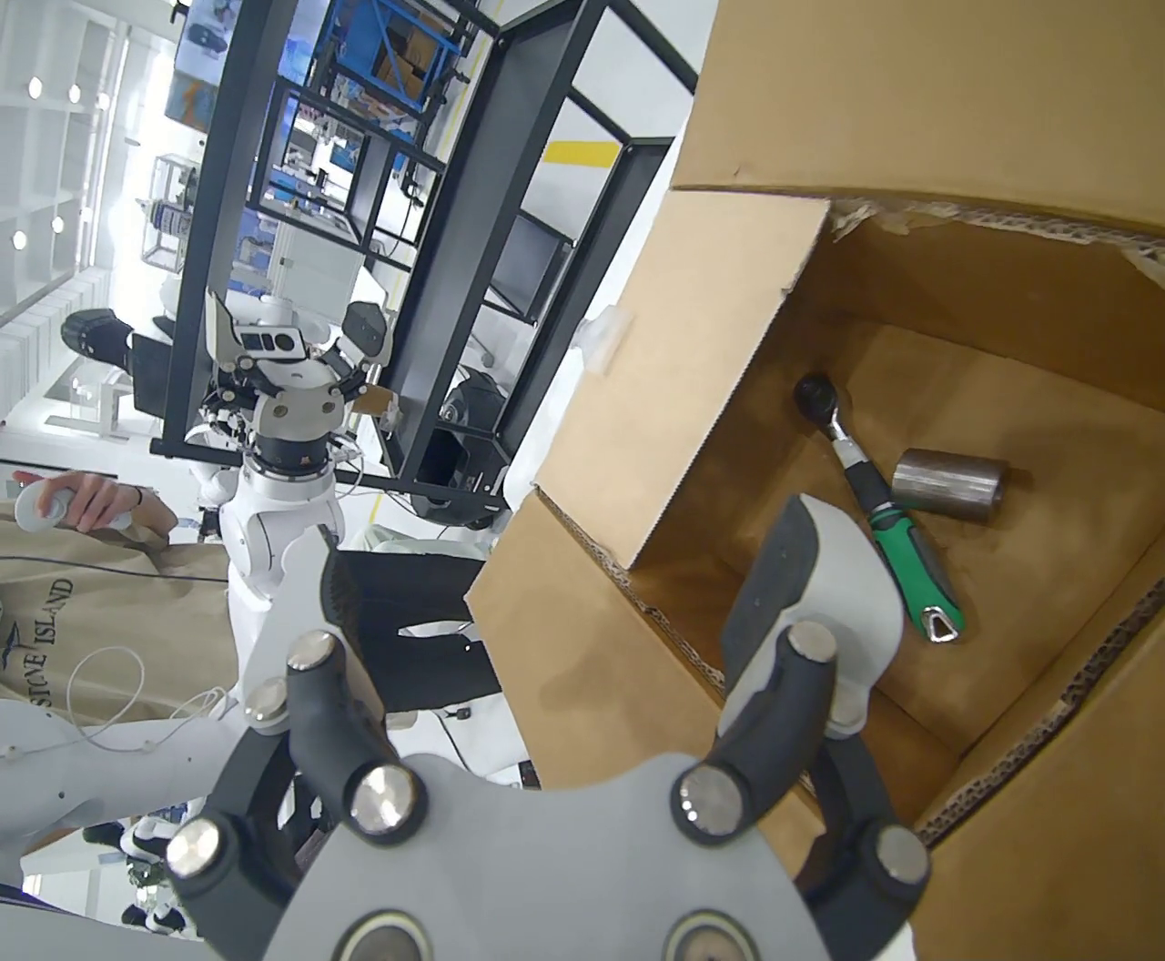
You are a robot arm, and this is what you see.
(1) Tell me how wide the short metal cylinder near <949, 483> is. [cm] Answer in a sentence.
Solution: The span of the short metal cylinder near <949, 483> from edge to edge is 3.7 cm.
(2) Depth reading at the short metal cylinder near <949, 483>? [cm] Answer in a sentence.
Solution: From where the picture was taken, the short metal cylinder near <949, 483> is about 24.3 cm away.
